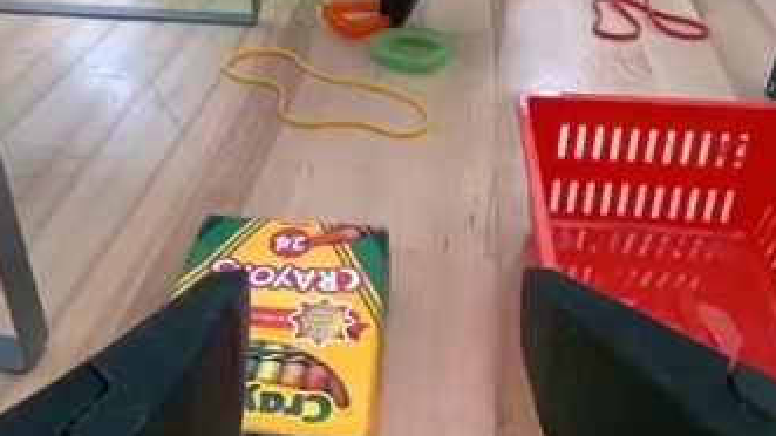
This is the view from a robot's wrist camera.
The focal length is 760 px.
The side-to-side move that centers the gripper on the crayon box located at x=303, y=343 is 0.016m to the left.
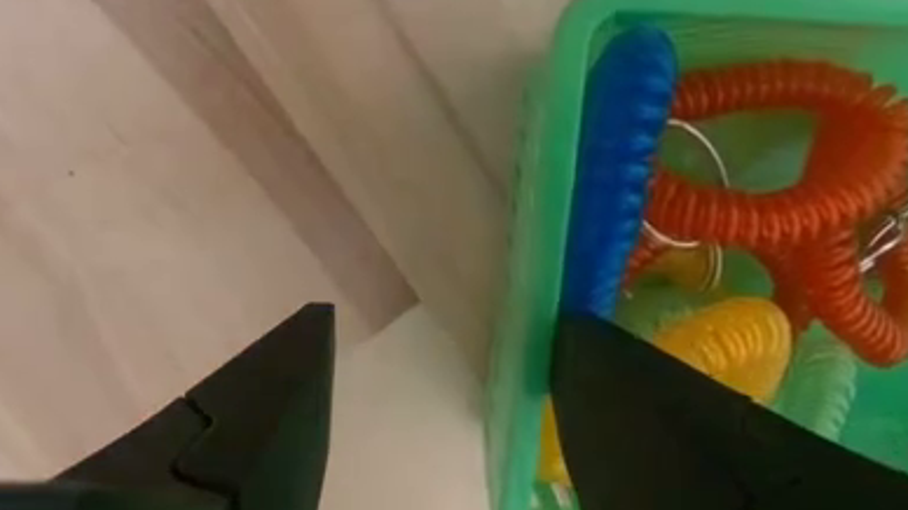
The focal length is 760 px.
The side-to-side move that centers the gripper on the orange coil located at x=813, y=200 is 0.065m to the right.
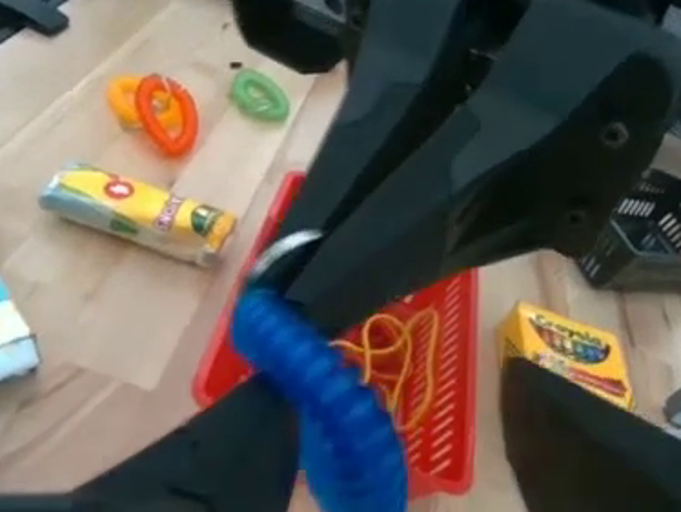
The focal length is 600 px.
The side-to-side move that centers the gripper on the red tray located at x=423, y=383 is 0.023m to the right.
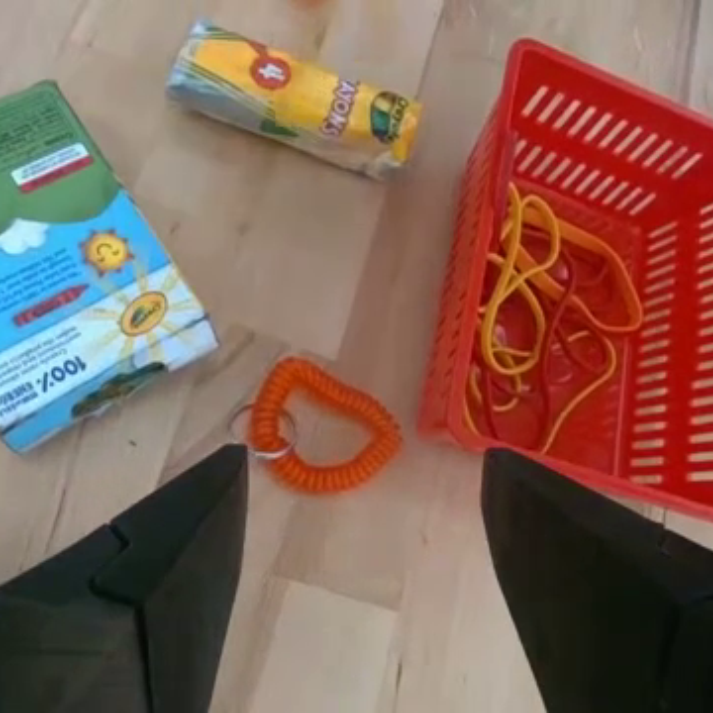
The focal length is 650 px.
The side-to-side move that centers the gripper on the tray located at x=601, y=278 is 0.113m to the right.
